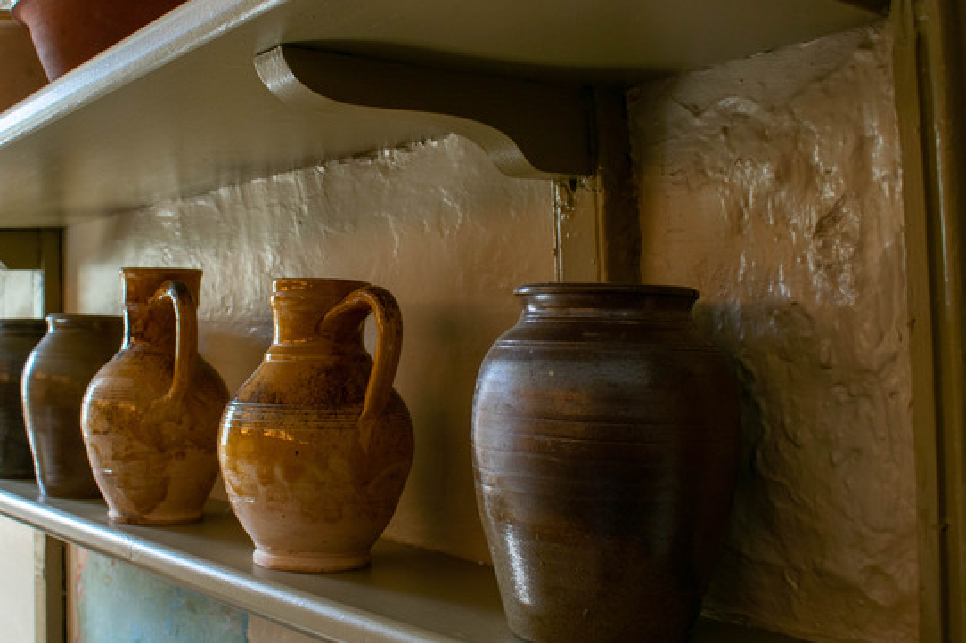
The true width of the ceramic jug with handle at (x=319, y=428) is 0.7 feet.
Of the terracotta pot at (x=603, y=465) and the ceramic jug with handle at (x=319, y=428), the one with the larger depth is the ceramic jug with handle.
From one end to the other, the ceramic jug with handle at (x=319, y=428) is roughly 1.0 feet.
